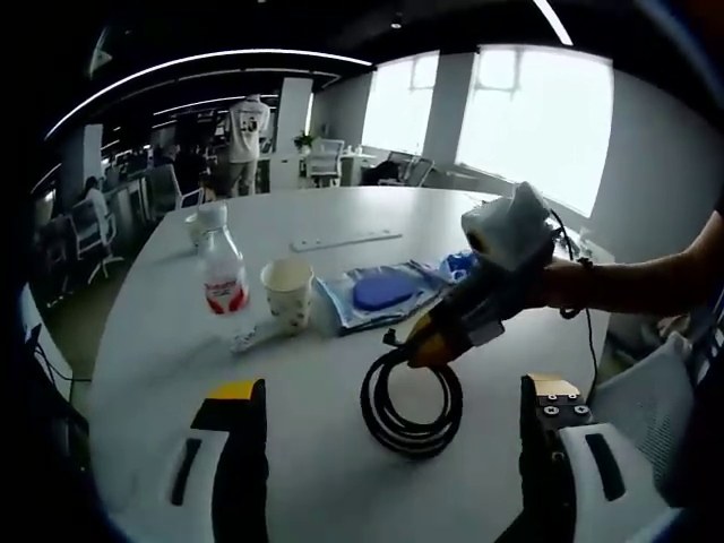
range to the spot at (x=325, y=301) ... 36.7 cm
the spot at (x=195, y=284) distance to camera ... 34.0 cm
range to the spot at (x=248, y=386) ... 9.1 cm
3D distance between the spot at (x=248, y=386) and the spot at (x=496, y=187) ... 273.8 cm
the spot at (x=378, y=415) depth ... 21.7 cm
depth order the spot at (x=370, y=78) vs the spot at (x=496, y=187) - farther ... the spot at (x=370, y=78)
